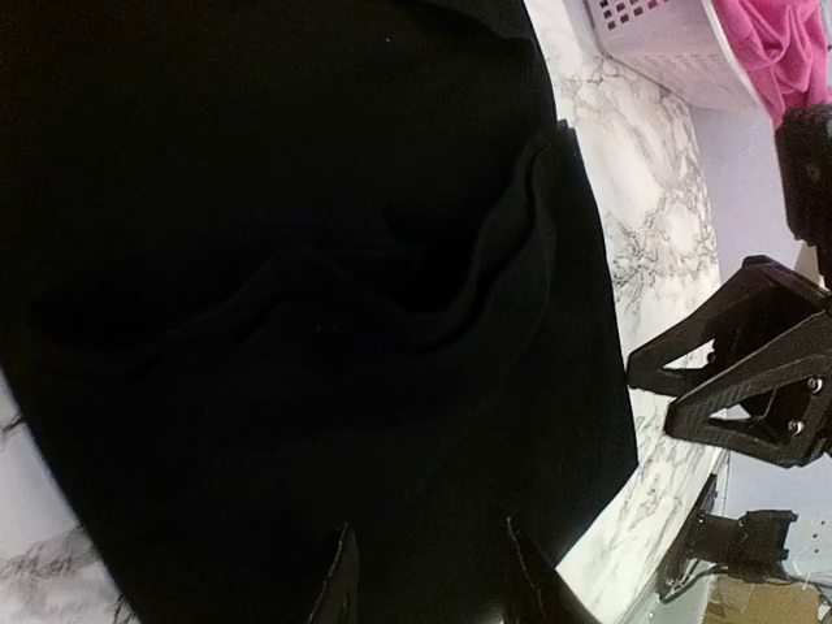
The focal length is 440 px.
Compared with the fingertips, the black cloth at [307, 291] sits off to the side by 3.8 centimeters to the left.
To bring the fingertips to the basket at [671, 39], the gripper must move 17.2 centimeters to the right, 17.1 centimeters up and 23.0 centimeters forward.
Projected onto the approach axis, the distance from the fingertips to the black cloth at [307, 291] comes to 6.5 centimeters.
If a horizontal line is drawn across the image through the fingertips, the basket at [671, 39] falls above it.
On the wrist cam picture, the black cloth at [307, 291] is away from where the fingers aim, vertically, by 3.9 centimeters up.
